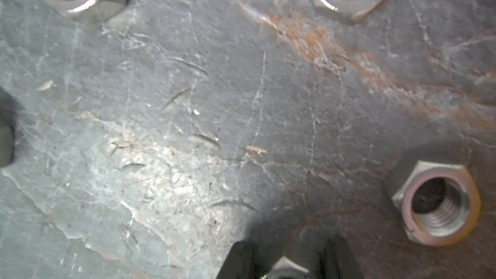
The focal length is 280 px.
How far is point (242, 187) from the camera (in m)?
0.10
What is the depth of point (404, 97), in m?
0.09
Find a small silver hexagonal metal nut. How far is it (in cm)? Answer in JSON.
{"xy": [434, 192], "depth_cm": 9.4}
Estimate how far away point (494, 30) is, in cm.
8.8
